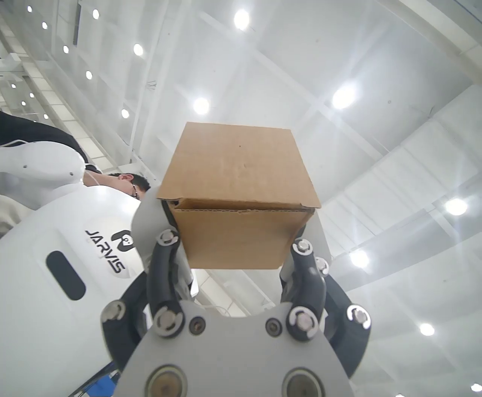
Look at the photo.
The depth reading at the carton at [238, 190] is 94 millimetres.
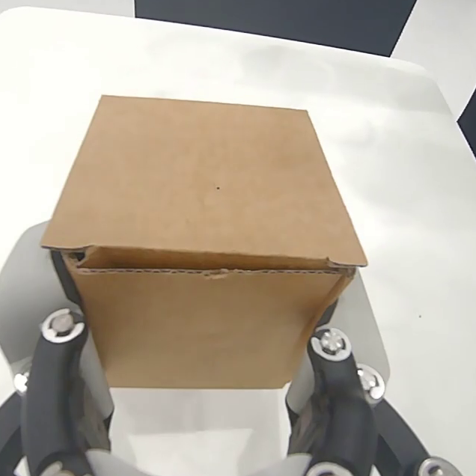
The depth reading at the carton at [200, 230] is 91 millimetres.
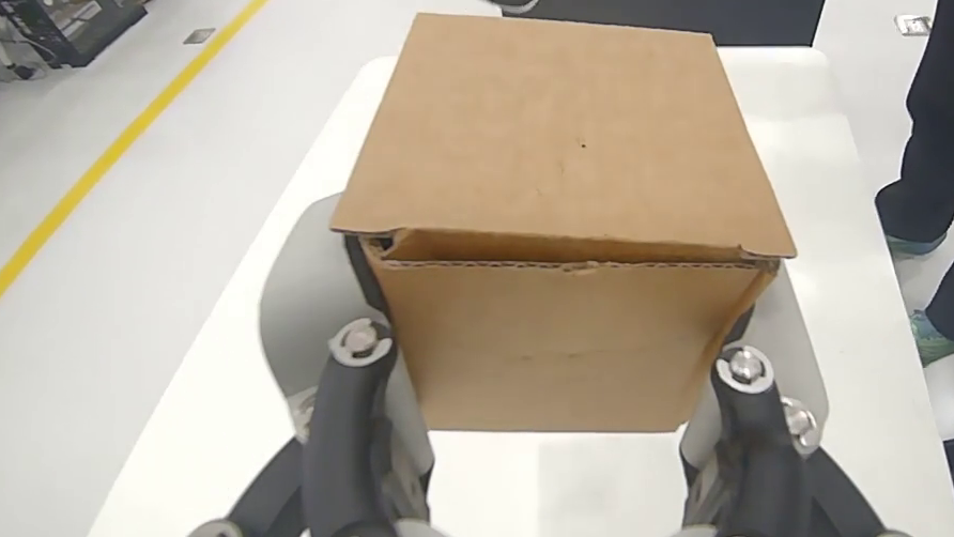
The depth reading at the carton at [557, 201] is 93 millimetres.
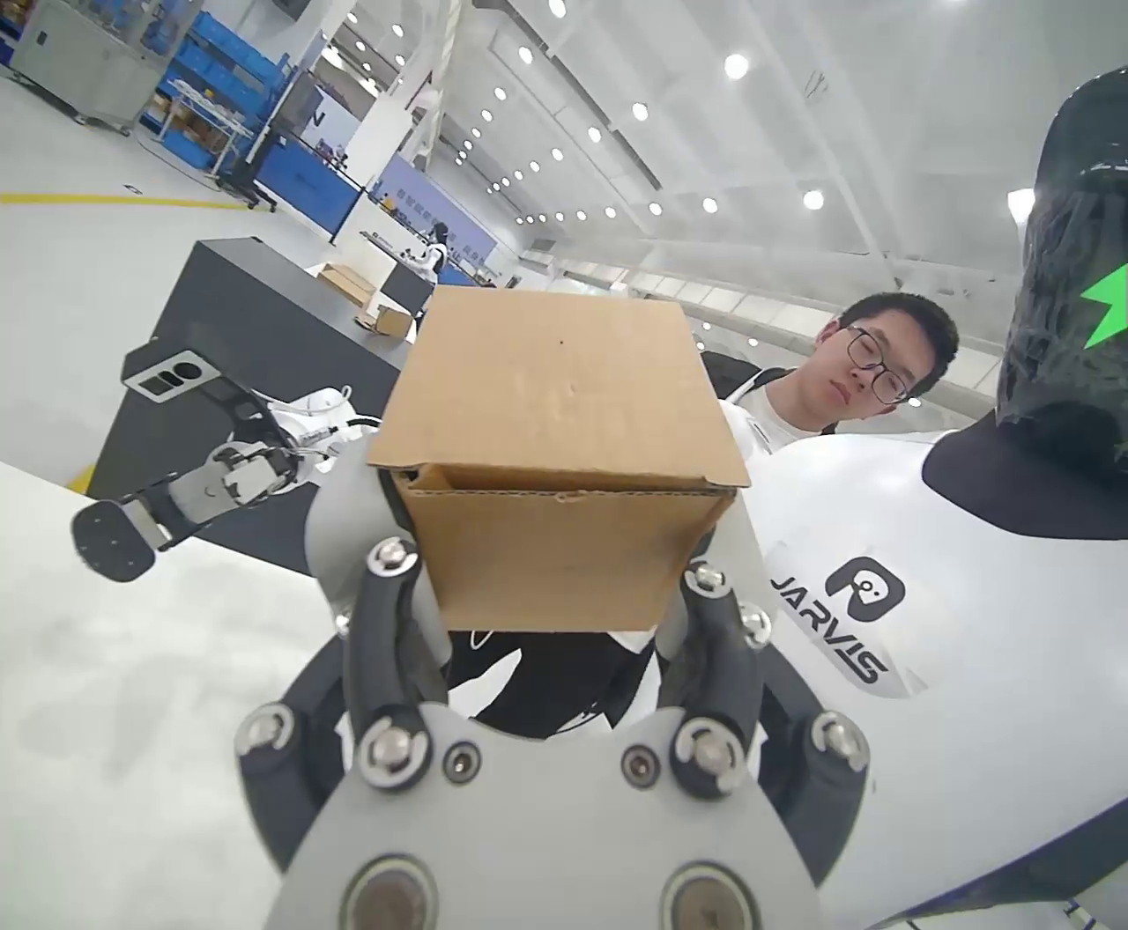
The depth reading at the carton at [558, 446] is 93 millimetres.
